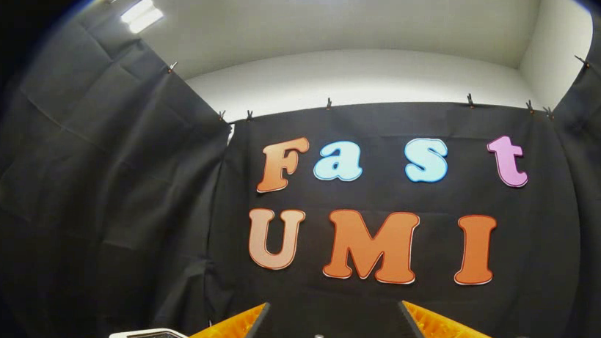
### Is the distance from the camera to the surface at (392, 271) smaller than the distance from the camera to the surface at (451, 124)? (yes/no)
yes

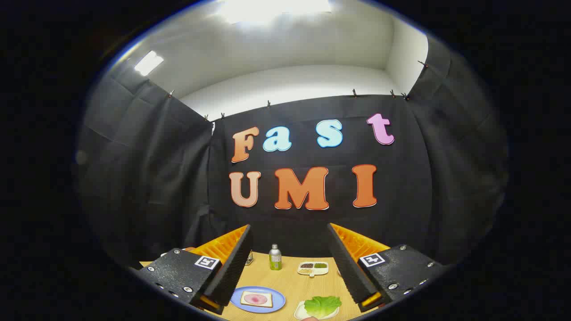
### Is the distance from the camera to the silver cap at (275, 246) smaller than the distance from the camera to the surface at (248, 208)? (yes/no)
yes

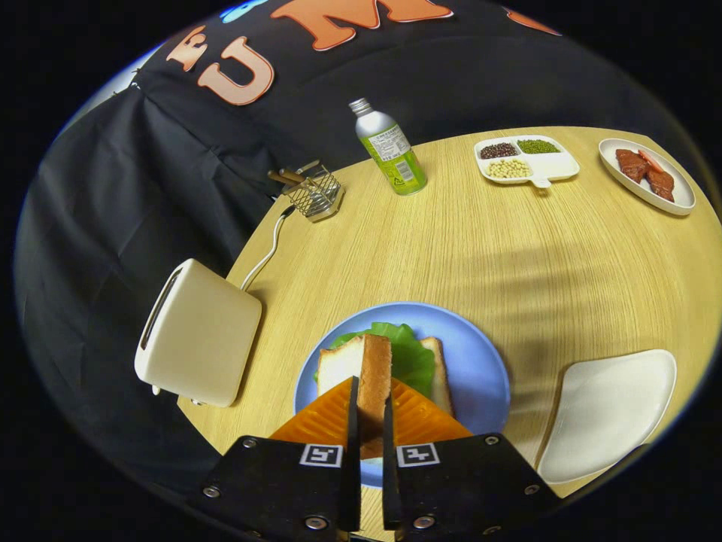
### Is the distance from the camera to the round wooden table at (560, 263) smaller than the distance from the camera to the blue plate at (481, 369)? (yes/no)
no

